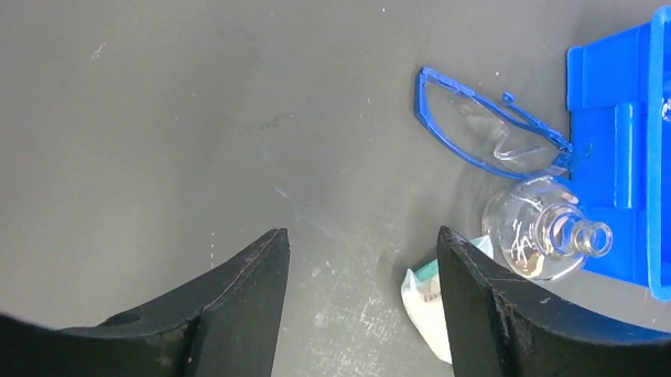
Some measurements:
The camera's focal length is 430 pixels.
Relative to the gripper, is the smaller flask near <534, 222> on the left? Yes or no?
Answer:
No.
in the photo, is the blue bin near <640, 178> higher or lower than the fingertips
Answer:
Higher.
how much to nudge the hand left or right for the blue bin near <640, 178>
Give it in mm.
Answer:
193 to the right
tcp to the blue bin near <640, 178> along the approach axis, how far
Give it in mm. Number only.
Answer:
113
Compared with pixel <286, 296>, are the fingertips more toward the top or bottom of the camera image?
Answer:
Top.
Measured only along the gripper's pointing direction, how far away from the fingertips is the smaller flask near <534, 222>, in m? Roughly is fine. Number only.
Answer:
0.09
